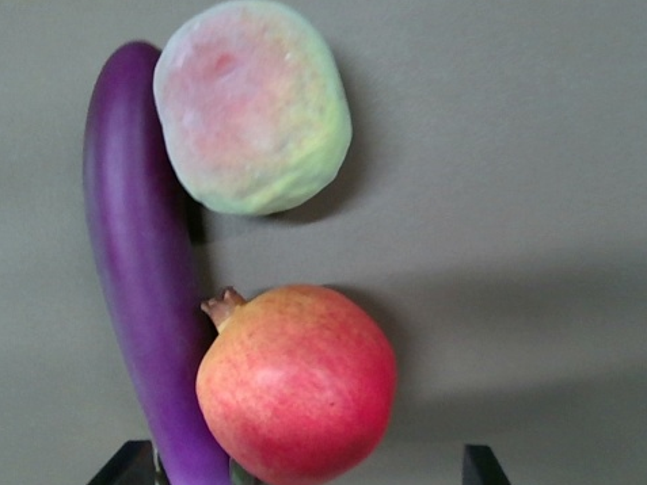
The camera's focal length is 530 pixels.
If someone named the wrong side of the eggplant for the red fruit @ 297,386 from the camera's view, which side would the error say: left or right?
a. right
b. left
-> b
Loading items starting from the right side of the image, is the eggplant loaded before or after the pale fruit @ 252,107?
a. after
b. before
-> a
